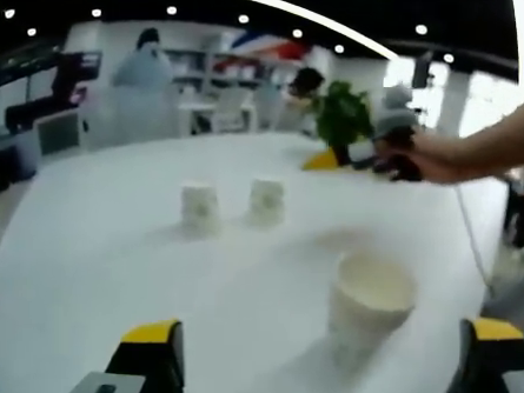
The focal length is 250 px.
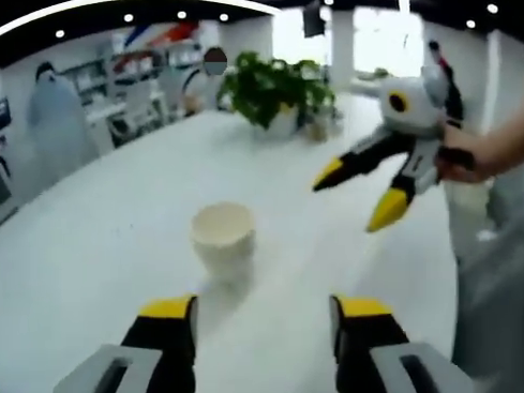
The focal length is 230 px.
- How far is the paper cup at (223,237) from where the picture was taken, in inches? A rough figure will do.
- about 9 in
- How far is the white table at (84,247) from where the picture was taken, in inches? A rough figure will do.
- about 14 in
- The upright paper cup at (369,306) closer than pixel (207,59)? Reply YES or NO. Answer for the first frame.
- YES
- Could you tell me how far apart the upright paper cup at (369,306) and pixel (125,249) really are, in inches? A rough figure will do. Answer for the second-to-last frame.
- about 14 in
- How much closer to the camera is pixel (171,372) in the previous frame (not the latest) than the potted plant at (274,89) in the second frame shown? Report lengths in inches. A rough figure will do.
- 21 in
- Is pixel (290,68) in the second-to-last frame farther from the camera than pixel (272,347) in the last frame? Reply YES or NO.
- YES
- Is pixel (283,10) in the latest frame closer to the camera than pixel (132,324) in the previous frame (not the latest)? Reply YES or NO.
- NO
